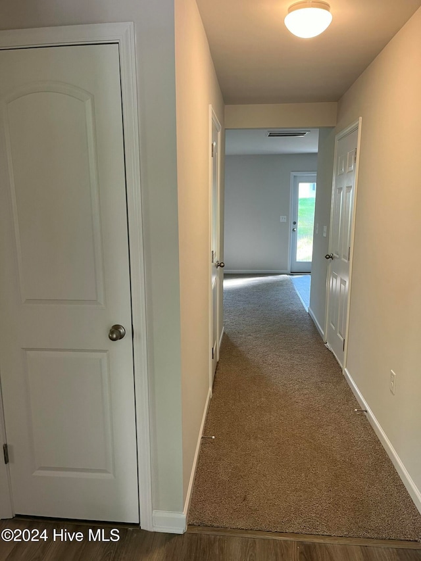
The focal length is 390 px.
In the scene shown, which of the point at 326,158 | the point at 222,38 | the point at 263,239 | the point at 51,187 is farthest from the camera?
the point at 263,239

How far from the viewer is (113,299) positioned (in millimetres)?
1608

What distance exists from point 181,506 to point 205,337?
1040mm

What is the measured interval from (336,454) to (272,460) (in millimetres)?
378

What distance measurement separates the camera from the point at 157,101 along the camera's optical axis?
1.46m

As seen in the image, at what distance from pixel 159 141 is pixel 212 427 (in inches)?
72.8

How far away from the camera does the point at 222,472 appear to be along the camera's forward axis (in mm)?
2139

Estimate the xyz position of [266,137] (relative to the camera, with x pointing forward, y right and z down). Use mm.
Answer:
(5738, 817, -2075)

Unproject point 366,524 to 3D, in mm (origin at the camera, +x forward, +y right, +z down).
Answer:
(1785, 703, 1103)

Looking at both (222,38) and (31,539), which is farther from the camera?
(222,38)

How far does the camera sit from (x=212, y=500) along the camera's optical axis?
1.92 m

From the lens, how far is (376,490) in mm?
1989

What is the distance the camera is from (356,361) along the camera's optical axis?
2992 millimetres

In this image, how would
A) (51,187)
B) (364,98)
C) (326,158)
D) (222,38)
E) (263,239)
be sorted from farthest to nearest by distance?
(263,239) → (326,158) → (364,98) → (222,38) → (51,187)

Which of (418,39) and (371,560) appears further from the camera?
(418,39)

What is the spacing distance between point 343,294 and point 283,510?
6.50 ft

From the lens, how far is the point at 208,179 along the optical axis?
252 centimetres

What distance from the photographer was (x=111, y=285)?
1.60 meters

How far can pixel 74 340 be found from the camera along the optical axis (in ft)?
5.46

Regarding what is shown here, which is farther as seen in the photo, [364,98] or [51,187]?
[364,98]

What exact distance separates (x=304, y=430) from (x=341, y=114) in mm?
2741

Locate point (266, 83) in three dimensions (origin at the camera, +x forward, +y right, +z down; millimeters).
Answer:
(3098, 441, -1548)

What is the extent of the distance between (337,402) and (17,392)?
2.16m
